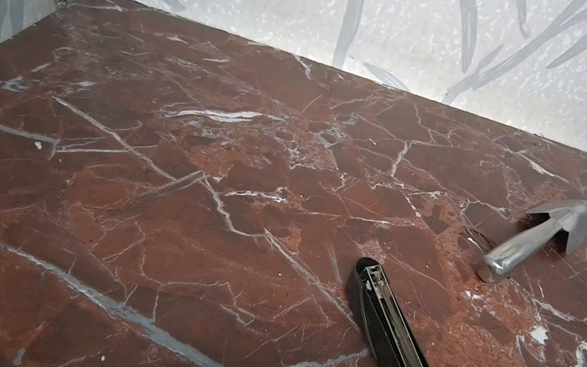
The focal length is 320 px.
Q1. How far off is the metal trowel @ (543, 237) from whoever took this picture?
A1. 29.9 cm.

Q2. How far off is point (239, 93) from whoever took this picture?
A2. 40.1 cm.

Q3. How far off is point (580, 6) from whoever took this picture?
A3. 45.0 cm.

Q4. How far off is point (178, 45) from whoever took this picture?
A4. 44.1 cm.

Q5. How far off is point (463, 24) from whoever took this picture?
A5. 48.5 cm.

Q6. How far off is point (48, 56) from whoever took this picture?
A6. 36.7 cm.

